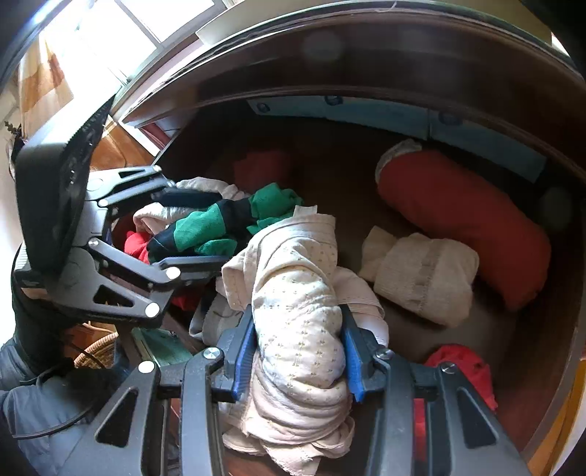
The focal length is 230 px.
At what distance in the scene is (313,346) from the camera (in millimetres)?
77

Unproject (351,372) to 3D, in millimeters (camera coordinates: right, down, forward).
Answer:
(20, 46, 76)

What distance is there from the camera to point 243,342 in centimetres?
8.4

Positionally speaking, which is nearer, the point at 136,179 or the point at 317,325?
the point at 317,325

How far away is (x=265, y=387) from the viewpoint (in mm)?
78

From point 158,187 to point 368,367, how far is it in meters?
0.15

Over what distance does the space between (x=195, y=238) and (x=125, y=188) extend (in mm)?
67

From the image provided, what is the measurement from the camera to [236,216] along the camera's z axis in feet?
0.48

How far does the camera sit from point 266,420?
0.08 metres

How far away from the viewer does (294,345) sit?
77 millimetres

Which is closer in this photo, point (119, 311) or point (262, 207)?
point (119, 311)

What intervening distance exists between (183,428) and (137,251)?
0.609 feet

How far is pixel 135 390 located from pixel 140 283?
69 millimetres

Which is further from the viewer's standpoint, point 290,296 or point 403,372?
point 290,296

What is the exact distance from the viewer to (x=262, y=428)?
7.3cm

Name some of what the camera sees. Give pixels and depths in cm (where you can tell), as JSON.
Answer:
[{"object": "red roll", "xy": [462, 216]}, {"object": "small red garment", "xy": [477, 376]}, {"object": "cream dotted underwear", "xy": [297, 293], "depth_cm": 9.0}]

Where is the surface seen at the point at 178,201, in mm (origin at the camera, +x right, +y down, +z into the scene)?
(-82, -34, 136)

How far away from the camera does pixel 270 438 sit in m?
0.07
